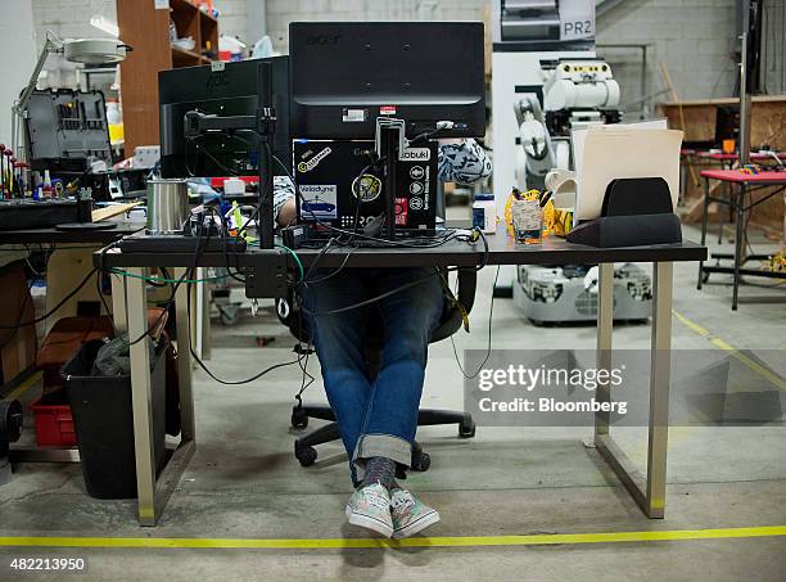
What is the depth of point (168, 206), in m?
2.174
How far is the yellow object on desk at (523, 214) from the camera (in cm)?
235.5
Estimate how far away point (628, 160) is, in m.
2.178
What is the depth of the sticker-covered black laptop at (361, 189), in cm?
216.2
